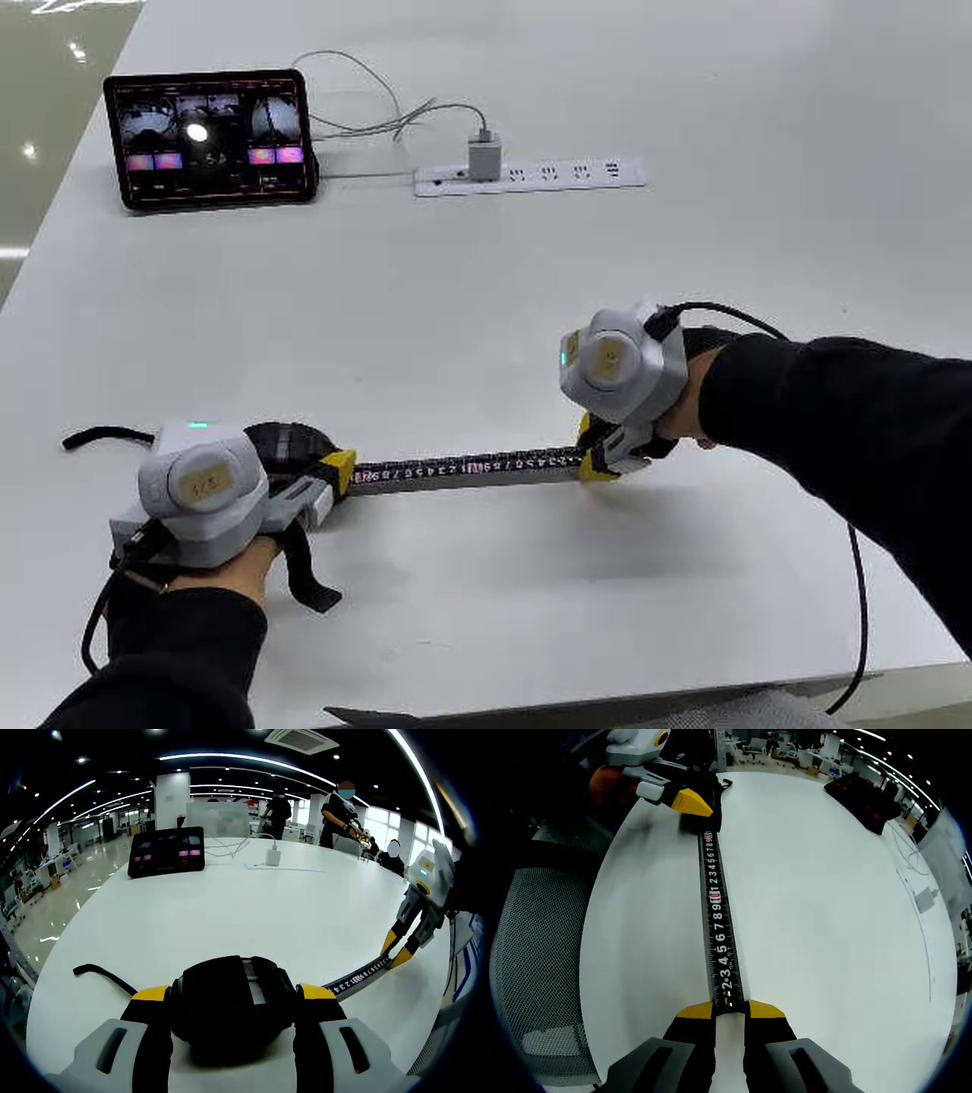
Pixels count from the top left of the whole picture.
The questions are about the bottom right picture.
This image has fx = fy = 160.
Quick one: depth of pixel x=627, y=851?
21.1 centimeters
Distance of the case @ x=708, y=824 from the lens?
19.3 centimeters
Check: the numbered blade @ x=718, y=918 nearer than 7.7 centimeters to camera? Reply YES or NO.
NO
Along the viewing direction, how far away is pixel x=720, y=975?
11.3 centimeters
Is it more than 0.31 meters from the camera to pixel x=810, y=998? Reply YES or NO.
NO
